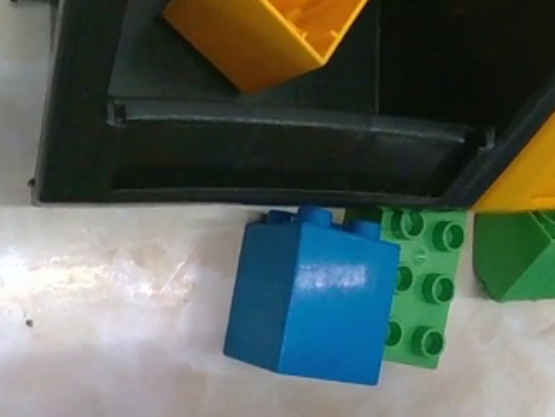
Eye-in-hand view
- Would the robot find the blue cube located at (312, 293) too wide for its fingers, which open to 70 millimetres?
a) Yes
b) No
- b) No
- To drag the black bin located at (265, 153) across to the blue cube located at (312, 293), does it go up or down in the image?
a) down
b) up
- a) down
